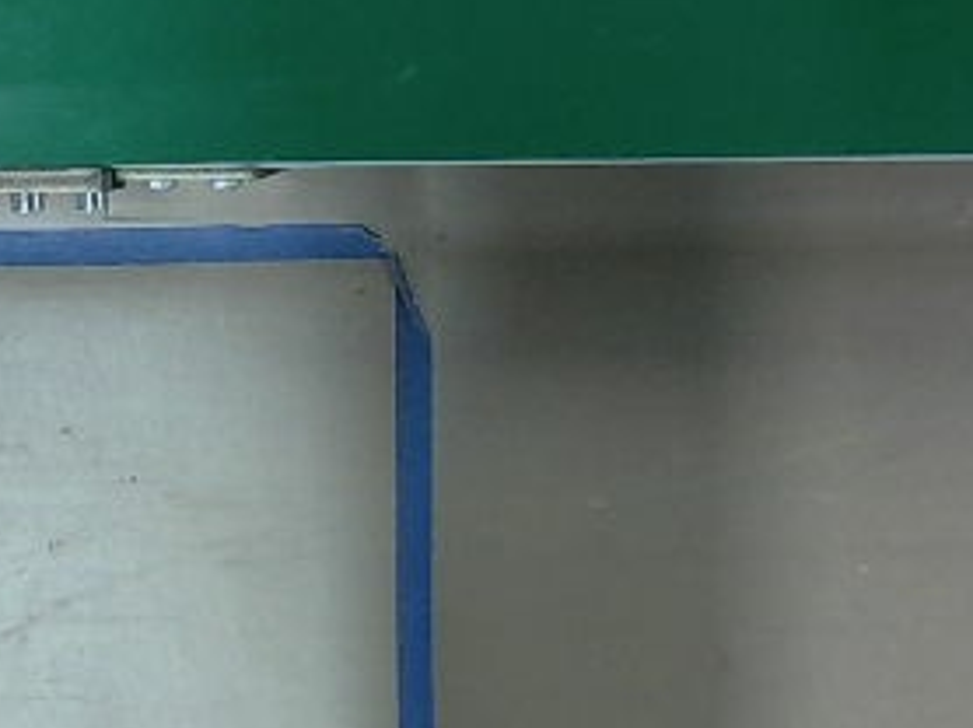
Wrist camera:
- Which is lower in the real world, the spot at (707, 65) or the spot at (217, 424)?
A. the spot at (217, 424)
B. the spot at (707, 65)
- A
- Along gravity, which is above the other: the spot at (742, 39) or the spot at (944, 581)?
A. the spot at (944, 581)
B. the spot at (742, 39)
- B
